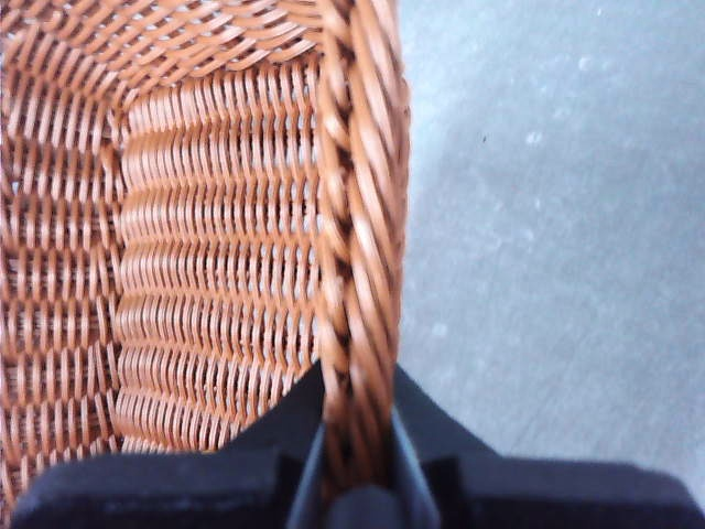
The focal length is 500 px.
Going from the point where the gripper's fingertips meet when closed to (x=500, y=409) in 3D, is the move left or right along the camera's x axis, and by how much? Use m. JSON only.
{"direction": "right", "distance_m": 0.098}

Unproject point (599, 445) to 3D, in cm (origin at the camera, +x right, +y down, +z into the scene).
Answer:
(15.5, 11.9, 32.6)

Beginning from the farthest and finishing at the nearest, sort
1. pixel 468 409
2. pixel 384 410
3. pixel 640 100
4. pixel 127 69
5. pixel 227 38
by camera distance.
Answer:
pixel 640 100
pixel 468 409
pixel 127 69
pixel 227 38
pixel 384 410

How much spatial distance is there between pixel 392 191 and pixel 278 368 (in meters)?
0.123

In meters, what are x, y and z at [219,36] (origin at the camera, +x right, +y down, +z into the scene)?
(-0.057, -0.092, 0.202)

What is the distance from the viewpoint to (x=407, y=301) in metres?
0.402

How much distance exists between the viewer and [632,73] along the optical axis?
0.414 metres

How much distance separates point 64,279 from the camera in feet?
0.796

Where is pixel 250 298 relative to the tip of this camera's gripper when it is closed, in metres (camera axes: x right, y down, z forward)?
(-0.046, -0.011, 0.074)

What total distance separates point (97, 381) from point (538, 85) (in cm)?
40.5

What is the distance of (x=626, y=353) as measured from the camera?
0.340 m

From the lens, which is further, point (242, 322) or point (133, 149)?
point (133, 149)

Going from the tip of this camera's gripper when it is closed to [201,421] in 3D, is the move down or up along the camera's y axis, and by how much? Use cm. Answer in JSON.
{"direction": "down", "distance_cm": 4.3}

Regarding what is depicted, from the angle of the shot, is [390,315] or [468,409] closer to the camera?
[390,315]

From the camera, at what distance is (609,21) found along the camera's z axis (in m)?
0.439

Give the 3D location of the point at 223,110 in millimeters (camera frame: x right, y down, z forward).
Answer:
(-61, -67, 220)

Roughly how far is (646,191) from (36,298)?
1.308 ft

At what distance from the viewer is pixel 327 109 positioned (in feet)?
0.320

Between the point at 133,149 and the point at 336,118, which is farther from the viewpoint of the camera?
the point at 133,149

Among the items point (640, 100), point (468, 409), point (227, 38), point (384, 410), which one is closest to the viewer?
point (384, 410)

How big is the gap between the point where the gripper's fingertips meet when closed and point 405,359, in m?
0.258

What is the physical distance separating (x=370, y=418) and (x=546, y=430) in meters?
0.286

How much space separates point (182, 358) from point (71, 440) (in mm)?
75

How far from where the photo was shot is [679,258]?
0.351 meters

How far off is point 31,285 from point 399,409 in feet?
0.702

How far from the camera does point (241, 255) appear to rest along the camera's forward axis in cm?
21.1

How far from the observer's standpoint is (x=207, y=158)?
0.731ft
